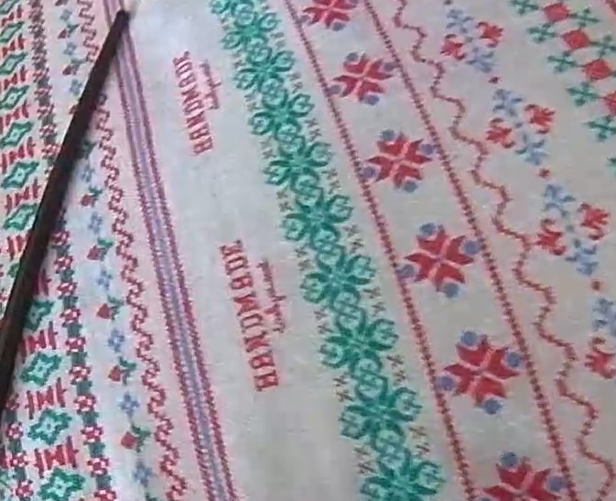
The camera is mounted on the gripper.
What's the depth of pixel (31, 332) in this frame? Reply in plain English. The depth of pixel (31, 332) is 19.3 cm.
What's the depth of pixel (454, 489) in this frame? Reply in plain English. The depth of pixel (454, 489) is 13.8 cm.
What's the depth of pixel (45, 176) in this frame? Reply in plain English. The depth of pixel (45, 176) is 21.3 cm.
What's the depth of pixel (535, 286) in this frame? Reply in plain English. The depth of pixel (535, 286) is 14.7 cm.
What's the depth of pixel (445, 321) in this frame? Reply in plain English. The depth of pixel (445, 321) is 15.2 cm.
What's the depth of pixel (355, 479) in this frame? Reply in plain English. The depth of pixel (355, 479) is 14.7 cm.
